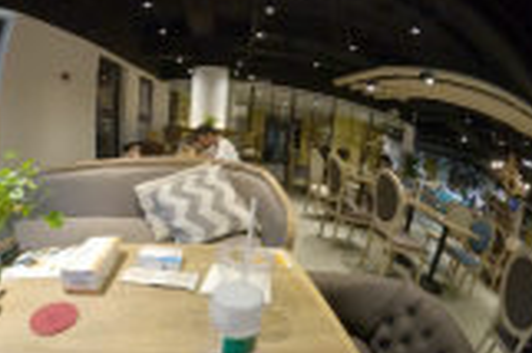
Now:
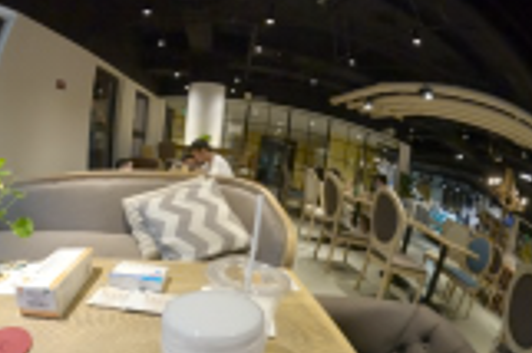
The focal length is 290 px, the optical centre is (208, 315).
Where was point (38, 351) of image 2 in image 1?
[84, 319]
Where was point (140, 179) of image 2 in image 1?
[150, 167]
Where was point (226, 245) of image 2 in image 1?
[233, 227]
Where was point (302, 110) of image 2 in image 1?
[305, 91]
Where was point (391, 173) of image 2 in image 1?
[397, 152]
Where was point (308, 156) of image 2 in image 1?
[315, 135]
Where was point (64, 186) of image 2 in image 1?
[78, 175]
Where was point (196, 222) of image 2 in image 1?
[205, 206]
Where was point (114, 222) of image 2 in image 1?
[127, 207]
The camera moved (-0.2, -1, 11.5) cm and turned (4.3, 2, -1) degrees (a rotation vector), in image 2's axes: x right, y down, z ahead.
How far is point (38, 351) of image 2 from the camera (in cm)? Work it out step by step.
Match in image 1: (84, 319)
Lens distortion: too large to triangulate
Depth by eye ~ 31.3 cm
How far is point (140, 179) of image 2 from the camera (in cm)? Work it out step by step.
Match in image 1: (150, 167)
Lens distortion: too large to triangulate
Depth by eye ~ 135.2 cm
